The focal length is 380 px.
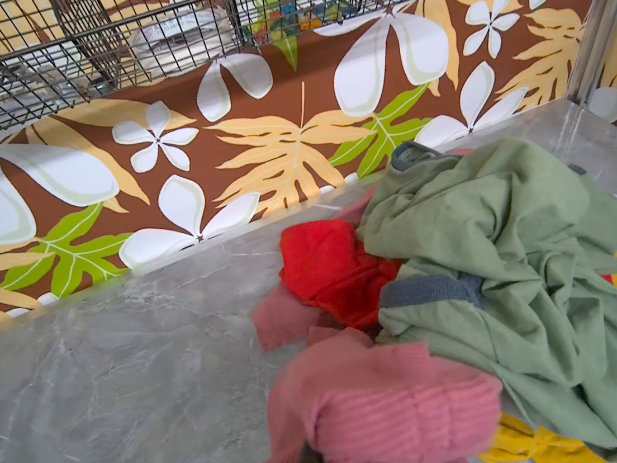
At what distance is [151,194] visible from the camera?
54.7 cm

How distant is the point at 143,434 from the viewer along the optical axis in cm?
41.2

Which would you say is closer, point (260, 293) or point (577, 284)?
point (577, 284)

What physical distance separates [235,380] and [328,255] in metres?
0.168

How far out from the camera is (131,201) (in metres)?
0.544

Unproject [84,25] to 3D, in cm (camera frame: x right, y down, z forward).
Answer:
(-22.7, -19.6, 40.0)

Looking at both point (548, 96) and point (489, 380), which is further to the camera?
point (548, 96)

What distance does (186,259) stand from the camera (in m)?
0.574

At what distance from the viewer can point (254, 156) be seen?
0.561 metres

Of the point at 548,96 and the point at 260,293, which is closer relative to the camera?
the point at 260,293

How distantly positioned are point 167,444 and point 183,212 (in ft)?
0.983

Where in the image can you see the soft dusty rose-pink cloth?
[394, 407]

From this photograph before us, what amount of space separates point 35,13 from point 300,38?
0.906ft

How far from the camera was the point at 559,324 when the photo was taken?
0.768 feet

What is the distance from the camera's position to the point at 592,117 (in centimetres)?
60.3

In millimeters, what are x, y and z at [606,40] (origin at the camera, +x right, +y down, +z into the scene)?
(502, -300, 604)

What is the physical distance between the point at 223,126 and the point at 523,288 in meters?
0.415

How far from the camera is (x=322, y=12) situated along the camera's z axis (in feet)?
1.120
